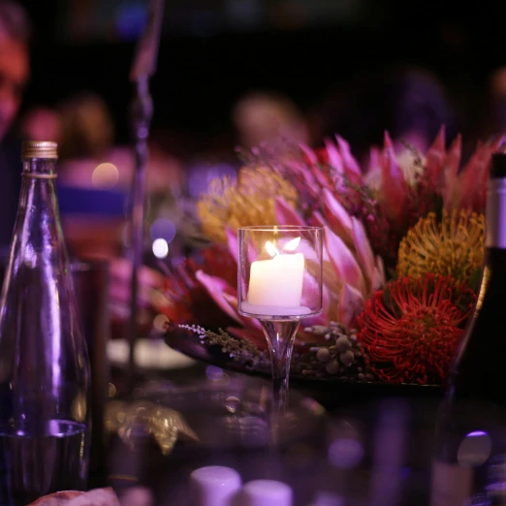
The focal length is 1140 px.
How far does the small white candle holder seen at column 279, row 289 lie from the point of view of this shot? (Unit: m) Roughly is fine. 1.16
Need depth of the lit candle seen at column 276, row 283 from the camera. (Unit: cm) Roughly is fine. 115
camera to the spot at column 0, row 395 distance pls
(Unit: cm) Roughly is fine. 121
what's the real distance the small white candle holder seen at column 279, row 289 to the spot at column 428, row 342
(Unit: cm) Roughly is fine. 17
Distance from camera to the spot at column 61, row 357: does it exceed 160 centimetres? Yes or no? no
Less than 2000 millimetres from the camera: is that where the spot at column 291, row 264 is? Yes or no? yes
